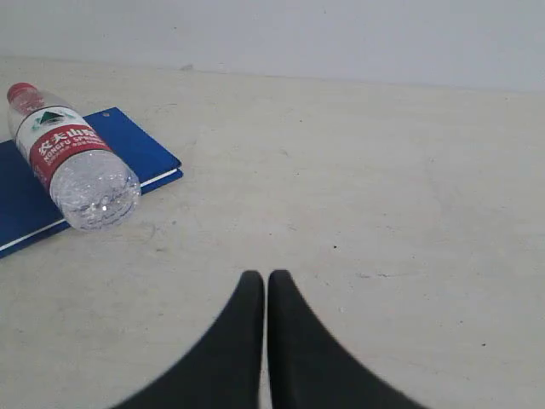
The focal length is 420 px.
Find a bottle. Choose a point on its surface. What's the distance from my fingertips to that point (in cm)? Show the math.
Where the fingertips would meet: pixel (269, 298), depth ≈ 12.0 cm
Bottle: pixel (75, 159), depth ≈ 32.1 cm
Forward = object depth - fingertip depth = 32.1 - 12.0 = 20.1 cm
Right of the fingertips ≈ -14.8 cm
Down from the fingertips ≈ -5.3 cm
Straight-line distance = sqrt(forward^2 + right^2 + down^2) = sqrt(20.1^2 + (-14.8)^2 + (-5.3)^2) = 25.5 cm
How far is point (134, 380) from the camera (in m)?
0.27
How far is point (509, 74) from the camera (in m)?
0.60
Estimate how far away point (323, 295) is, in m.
0.32
